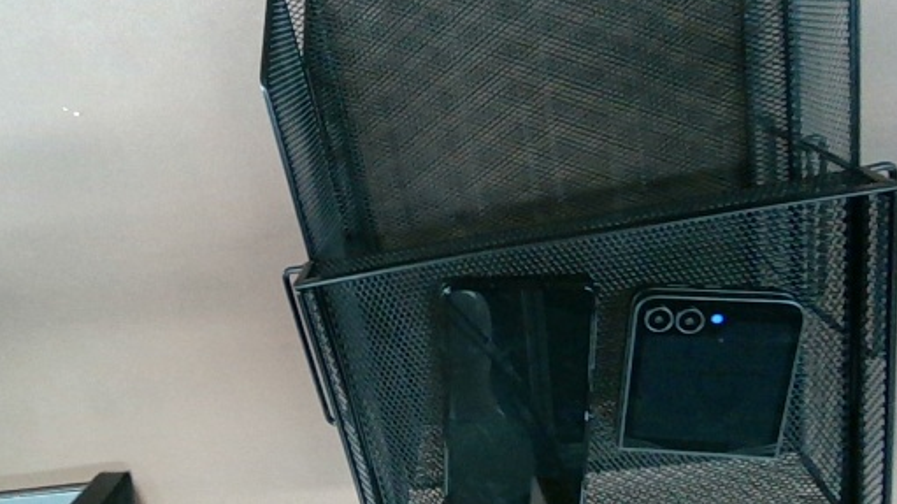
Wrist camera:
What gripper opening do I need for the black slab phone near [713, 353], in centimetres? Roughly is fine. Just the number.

7

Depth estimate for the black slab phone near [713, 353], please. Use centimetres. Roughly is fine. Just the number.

30

